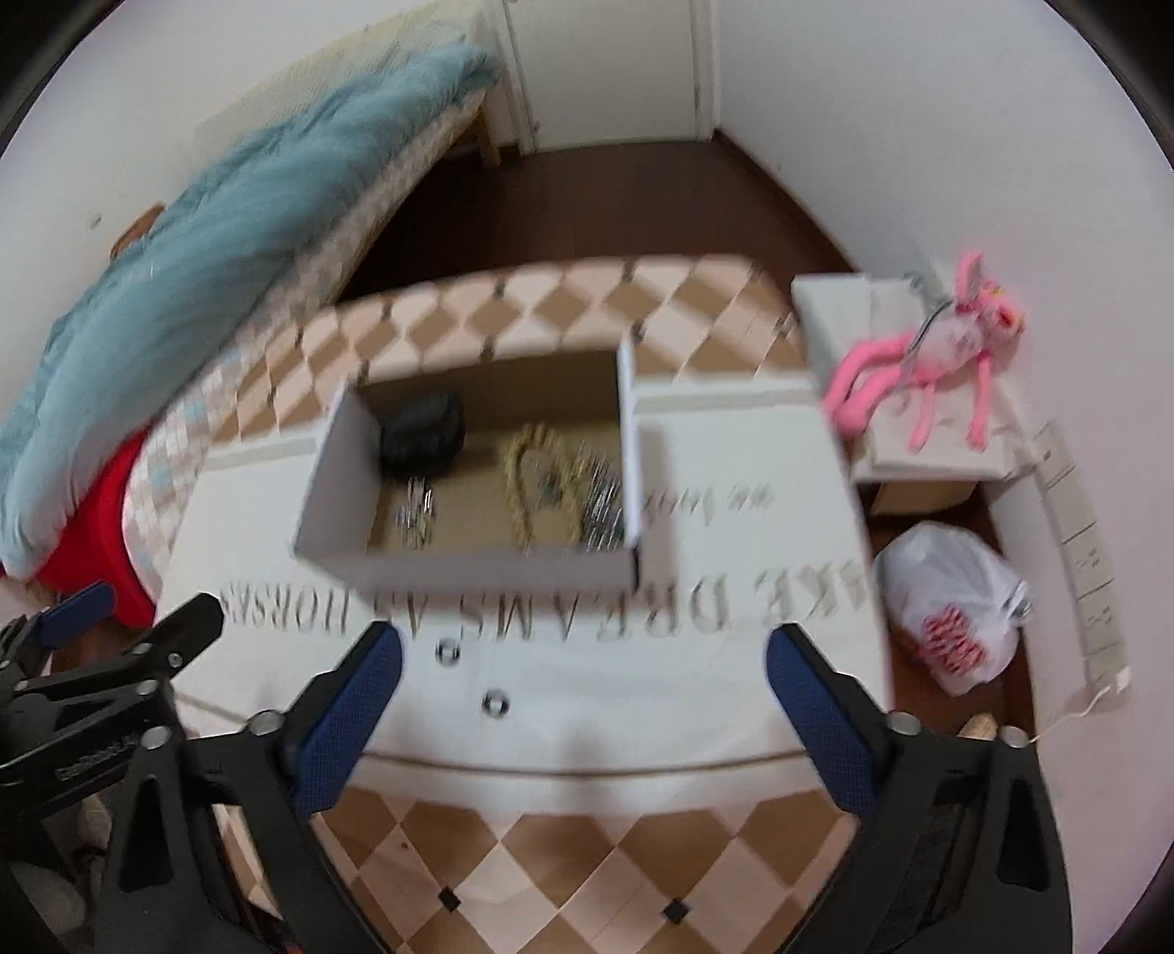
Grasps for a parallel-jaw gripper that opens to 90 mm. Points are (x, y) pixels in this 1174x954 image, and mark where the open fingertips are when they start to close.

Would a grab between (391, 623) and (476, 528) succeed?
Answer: Yes

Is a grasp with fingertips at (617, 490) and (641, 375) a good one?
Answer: No

